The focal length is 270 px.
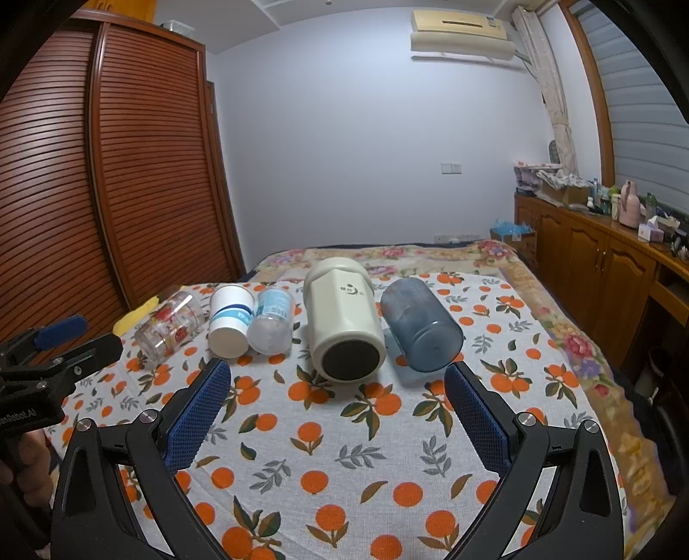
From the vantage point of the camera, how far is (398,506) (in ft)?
0.430

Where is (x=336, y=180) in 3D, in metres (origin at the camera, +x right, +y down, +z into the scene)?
(-0.011, -0.869, 2.081)

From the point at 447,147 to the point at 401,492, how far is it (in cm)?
223.8

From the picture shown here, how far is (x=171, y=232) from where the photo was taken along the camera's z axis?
95.1cm

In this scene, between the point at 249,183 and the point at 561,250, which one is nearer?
the point at 561,250

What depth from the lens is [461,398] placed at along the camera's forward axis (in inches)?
3.58

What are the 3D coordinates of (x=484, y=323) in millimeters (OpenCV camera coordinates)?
(193, 50, 308)

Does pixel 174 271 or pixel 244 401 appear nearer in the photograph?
pixel 244 401

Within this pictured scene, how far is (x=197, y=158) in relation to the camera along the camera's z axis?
3.555 feet

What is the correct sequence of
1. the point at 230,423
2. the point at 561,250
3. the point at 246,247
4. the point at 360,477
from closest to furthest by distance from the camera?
the point at 360,477 < the point at 230,423 < the point at 561,250 < the point at 246,247

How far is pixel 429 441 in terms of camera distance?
0.178 m

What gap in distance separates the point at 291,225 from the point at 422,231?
1.148 metres

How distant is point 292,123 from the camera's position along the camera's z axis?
6.270 feet

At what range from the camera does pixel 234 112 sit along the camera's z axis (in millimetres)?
1914

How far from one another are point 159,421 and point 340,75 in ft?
7.798

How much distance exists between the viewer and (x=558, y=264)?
4.087ft

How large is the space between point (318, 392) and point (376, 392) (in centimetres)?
5.6

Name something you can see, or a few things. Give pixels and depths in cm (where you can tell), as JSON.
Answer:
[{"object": "large cream mug", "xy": [345, 321], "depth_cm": 23.2}, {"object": "slatted wardrobe", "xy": [108, 194]}, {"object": "blue translucent cup", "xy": [420, 323], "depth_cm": 24.2}]
